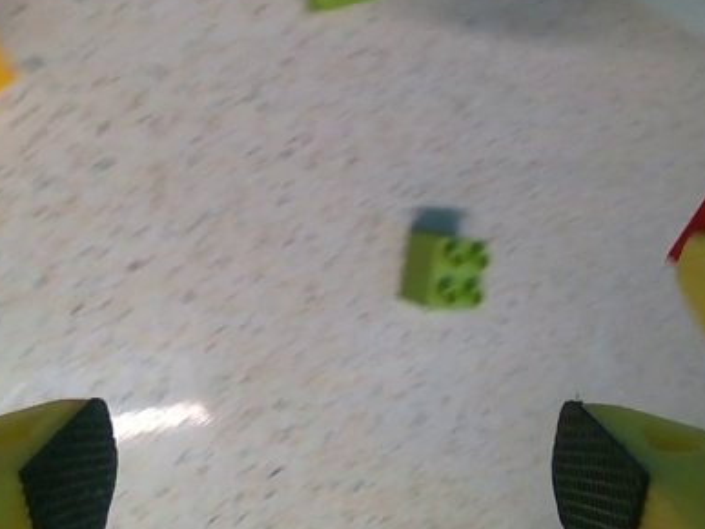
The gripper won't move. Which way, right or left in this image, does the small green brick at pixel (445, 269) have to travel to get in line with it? left
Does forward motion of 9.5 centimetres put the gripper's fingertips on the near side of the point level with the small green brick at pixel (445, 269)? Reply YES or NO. YES
